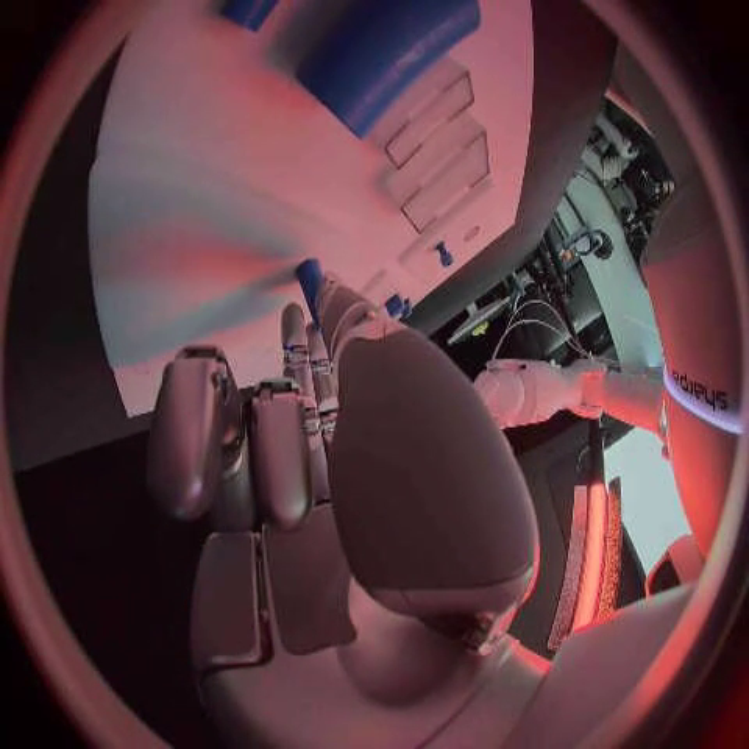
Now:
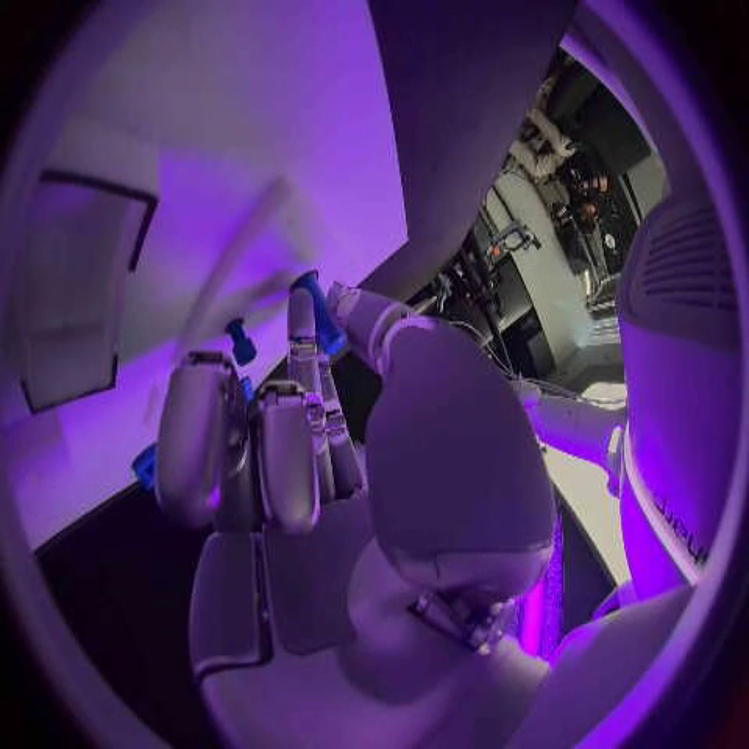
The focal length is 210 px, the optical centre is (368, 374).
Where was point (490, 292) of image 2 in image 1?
[563, 283]
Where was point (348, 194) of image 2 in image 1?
[501, 190]
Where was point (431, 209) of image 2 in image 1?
[528, 205]
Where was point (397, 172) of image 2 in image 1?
[519, 182]
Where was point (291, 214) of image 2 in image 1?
[483, 193]
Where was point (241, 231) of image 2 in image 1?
[471, 193]
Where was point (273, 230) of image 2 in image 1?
[476, 197]
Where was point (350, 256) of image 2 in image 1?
[488, 226]
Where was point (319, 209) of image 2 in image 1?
[491, 194]
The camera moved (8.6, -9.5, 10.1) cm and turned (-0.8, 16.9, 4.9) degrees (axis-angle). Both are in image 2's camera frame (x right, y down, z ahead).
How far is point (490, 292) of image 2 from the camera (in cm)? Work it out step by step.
Same point in image 1: (563, 283)
Lens distortion: too large to triangulate
Depth by eye: about 51.0 cm
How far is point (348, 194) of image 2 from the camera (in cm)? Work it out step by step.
Same point in image 1: (501, 190)
Lens distortion: too large to triangulate
Depth by eye: about 9.6 cm
